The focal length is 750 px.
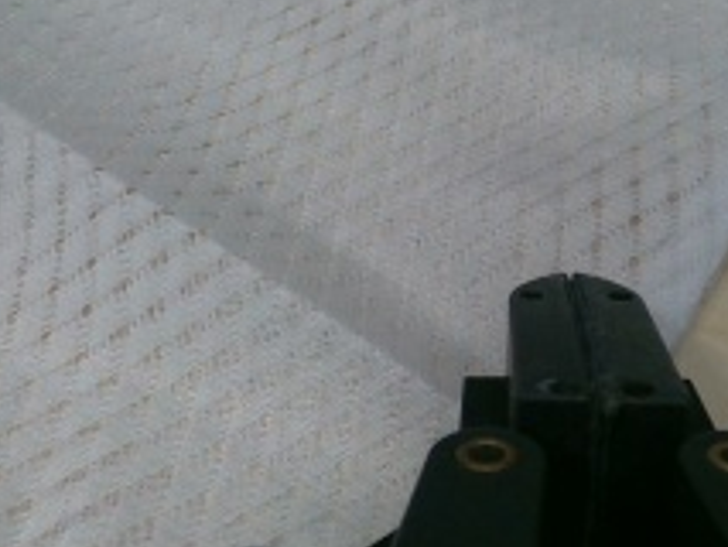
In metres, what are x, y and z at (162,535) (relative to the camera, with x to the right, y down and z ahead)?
(-0.027, 0.036, 0.107)

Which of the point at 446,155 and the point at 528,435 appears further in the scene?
the point at 446,155

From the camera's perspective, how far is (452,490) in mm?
65

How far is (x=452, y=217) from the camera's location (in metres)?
0.12

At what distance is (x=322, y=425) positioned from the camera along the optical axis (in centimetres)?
11.1

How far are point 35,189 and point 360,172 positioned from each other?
5.3 centimetres

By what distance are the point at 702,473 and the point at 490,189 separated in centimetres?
7.2

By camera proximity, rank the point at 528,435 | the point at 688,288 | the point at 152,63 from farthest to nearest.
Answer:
the point at 152,63 > the point at 688,288 > the point at 528,435

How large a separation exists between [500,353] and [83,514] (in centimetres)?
6.2

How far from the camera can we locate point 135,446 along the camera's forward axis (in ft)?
0.37

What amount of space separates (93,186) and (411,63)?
0.195ft

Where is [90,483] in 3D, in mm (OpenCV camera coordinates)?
(-37, 29, 111)

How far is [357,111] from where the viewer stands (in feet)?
0.45

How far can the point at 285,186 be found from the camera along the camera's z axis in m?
0.13

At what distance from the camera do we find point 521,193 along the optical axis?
126mm

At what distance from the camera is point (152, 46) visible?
0.486 feet

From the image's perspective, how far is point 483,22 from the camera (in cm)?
14.4

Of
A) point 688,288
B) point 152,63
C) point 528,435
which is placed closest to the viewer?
point 528,435

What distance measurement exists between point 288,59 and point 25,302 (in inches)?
2.44

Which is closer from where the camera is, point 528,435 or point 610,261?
point 528,435

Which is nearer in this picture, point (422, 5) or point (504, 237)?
point (504, 237)

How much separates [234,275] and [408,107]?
0.145 feet

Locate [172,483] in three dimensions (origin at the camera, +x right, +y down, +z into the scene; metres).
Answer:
(-0.026, 0.030, 0.110)
